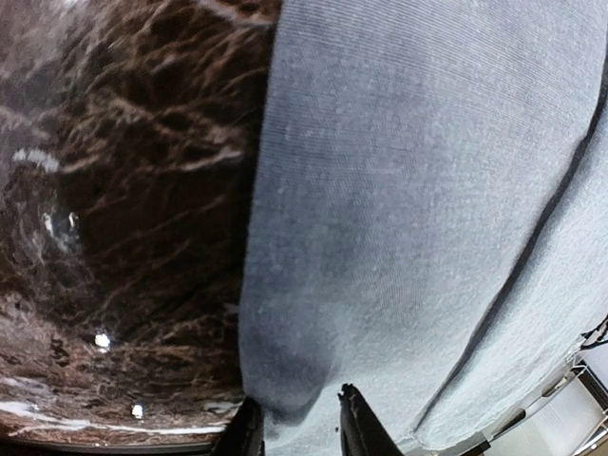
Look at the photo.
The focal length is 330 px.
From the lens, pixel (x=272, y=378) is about 8.4 cm away.
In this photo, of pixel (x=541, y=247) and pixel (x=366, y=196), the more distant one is pixel (x=541, y=247).
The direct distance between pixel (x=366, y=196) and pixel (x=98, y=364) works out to 7.4 cm.
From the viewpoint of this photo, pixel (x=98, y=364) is 6.5 cm away.
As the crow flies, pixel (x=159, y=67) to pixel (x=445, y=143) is 5.4 cm.
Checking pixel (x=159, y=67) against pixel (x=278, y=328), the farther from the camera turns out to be pixel (x=278, y=328).
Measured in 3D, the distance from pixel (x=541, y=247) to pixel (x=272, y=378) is 10.2 cm.
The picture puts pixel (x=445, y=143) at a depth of 6.0 cm.
